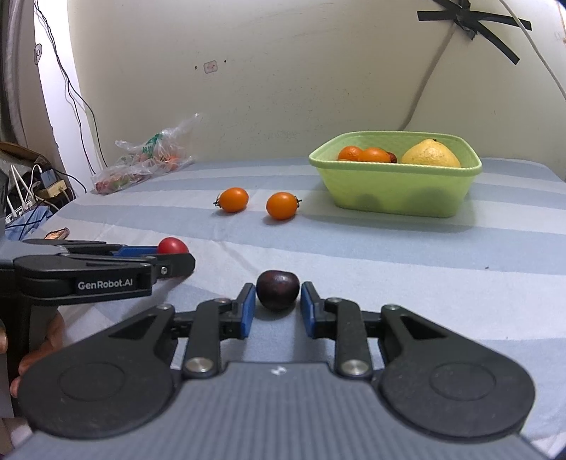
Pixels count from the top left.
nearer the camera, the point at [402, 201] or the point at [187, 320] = point at [187, 320]
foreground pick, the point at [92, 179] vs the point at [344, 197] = point at [344, 197]
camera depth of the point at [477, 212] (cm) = 21.2
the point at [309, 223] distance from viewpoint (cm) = 25.7
